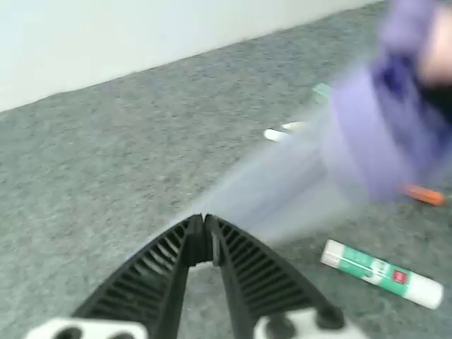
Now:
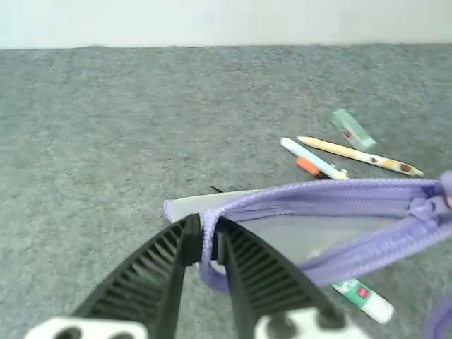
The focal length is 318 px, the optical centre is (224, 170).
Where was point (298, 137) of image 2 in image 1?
[282, 125]
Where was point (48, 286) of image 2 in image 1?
out of view
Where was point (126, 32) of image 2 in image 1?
[83, 73]
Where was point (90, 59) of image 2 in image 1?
[52, 108]
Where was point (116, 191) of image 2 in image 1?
[97, 236]
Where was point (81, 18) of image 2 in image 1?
[36, 72]
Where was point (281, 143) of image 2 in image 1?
[265, 136]
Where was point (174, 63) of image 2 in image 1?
[136, 89]
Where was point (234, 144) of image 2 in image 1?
[215, 151]
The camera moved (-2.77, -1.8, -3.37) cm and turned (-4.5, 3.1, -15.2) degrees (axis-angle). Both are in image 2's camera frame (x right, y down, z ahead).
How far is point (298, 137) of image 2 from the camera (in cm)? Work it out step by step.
Same point in image 1: (282, 125)
Lens distortion: small
With the camera's turn undone = (282, 125) rotated by (4.5, -3.1, 15.2) degrees = (278, 115)
Parallax in y = 115 - 137 = -22 px
Pixels from centre = 115 - 170 = -55 px
Depth = (focal length * move down - pixels from centre * move ahead) / parallax = (318 * (-1.8) - (-55) * (-3.37)) / (-22) = (-572.4 - 185.35) / (-22) = -757.75 / (-22) = 34.4 cm
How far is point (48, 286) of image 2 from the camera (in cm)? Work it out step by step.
Same point in image 1: out of view, so can't triangulate
Estimated depth: about 26.4 cm
